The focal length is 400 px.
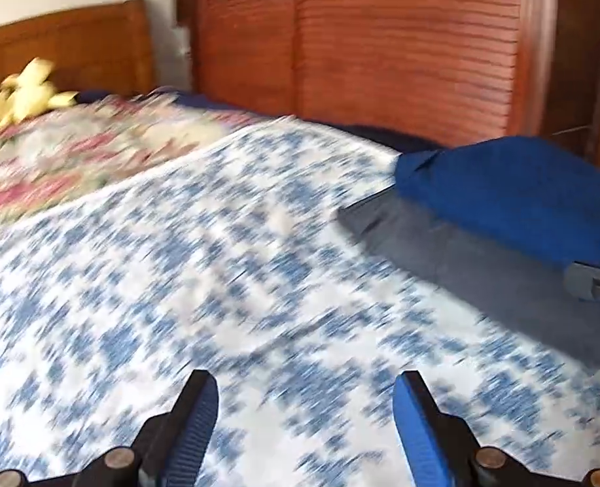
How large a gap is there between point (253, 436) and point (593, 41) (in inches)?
42.96

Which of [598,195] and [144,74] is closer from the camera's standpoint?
[598,195]

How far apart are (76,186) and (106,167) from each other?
0.105m

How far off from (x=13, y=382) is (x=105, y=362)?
0.372 ft

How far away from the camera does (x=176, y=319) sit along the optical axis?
16.32 inches

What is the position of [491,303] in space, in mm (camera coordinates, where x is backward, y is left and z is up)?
(-354, -185, -56)

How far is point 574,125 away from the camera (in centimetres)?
77.1

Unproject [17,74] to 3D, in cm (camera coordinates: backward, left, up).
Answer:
(-133.1, 123.9, 77.5)

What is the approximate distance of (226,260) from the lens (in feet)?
1.691

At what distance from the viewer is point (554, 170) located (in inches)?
15.32

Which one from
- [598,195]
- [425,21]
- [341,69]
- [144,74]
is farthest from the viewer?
[144,74]

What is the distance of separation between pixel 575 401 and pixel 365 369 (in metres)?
0.197

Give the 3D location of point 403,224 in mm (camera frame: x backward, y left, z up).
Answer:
(-448, -117, 23)

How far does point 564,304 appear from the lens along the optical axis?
11.82 inches

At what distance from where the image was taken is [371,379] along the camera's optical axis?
1.090 ft

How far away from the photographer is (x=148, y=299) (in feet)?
1.468

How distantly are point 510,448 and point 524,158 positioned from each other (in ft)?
1.054

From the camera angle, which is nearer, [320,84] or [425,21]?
[425,21]

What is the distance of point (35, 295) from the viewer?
0.458 metres

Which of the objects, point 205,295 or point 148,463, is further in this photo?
point 205,295

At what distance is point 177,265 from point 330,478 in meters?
0.347

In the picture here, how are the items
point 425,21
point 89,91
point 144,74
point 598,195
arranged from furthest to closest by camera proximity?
point 144,74 > point 89,91 > point 425,21 > point 598,195

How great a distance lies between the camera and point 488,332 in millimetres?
354
